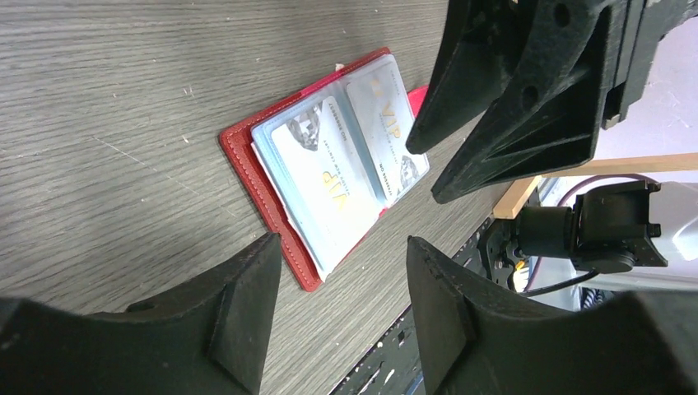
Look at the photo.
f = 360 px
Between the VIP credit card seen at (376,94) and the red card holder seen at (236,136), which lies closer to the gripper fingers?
the red card holder
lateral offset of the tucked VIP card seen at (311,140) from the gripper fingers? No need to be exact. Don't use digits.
left two centimetres
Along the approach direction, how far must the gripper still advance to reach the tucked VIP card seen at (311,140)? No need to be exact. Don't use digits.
eight centimetres
